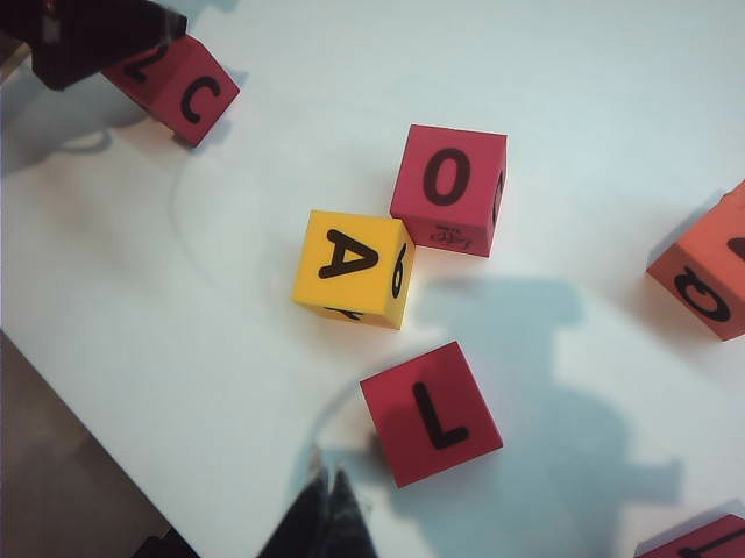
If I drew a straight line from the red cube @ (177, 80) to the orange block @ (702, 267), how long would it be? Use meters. Approximately 0.305 meters.
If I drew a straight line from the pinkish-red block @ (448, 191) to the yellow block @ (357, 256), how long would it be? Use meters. Approximately 0.056 meters.
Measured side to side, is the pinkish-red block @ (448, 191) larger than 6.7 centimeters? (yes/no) no
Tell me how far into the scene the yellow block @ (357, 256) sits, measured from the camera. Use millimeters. That's 267 millimeters.
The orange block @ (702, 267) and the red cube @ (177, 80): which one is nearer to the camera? The orange block, I think.
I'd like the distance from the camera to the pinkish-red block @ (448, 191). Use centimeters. Depth: 26.5 centimeters.
